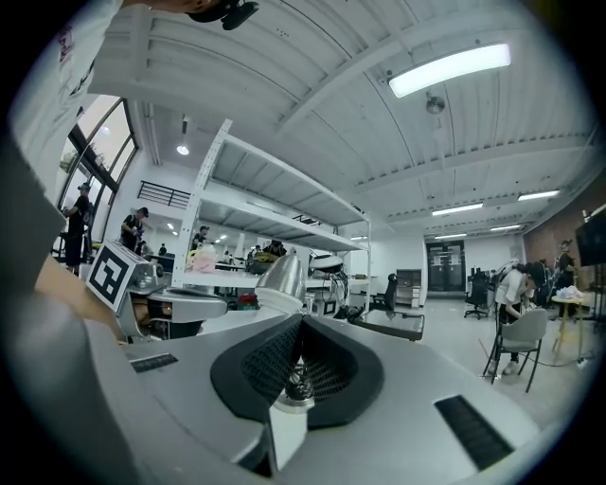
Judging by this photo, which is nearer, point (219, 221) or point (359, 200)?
point (219, 221)

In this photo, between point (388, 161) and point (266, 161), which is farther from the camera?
point (388, 161)

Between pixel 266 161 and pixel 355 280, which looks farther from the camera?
pixel 355 280

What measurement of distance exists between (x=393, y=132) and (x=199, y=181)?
221.1 cm

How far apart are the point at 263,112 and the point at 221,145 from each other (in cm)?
120.4

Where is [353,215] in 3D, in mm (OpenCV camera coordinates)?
(662, -344, 1795)

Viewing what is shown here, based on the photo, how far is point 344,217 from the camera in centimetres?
188.5

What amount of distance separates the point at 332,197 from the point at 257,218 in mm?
769

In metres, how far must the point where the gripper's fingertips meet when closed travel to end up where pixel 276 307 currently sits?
0.04

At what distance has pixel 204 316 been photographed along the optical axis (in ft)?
0.50

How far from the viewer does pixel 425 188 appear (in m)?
2.38

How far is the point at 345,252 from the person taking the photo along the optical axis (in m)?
2.12

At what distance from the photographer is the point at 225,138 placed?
686 millimetres

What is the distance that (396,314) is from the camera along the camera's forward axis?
134.4cm

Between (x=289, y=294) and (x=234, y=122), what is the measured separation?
228.8 cm

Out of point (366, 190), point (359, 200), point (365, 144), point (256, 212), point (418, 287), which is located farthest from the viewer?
point (418, 287)

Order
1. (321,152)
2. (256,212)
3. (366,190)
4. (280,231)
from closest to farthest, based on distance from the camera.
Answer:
1. (256,212)
2. (280,231)
3. (321,152)
4. (366,190)

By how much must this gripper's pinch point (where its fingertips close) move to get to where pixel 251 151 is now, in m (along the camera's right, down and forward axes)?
(-0.331, -0.645, 0.702)

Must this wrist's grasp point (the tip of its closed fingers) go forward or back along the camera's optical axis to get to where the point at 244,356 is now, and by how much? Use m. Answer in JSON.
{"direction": "back", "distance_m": 0.054}

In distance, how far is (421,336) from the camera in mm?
782

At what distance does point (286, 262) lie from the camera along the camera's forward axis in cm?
16.6

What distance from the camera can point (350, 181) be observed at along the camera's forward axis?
2648 millimetres

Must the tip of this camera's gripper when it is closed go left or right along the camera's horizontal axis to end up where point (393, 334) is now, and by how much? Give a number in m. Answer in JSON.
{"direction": "right", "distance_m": 0.758}

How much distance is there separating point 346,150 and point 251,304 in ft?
8.27

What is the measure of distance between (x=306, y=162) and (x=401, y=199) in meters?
2.47

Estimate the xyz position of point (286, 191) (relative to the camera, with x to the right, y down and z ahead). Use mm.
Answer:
(-167, -494, 1361)

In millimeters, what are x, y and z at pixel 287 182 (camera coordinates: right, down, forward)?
(-140, -524, 1199)
